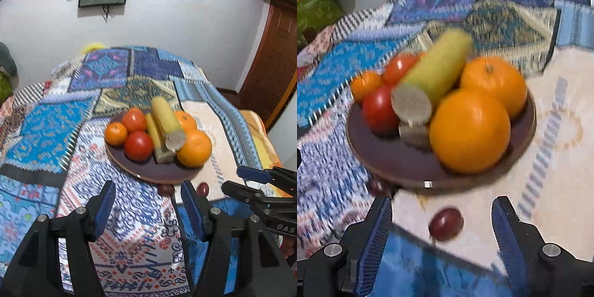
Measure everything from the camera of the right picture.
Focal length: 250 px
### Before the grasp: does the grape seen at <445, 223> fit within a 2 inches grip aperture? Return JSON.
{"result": true}

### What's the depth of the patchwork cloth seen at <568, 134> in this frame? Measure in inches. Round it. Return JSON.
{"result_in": 8}

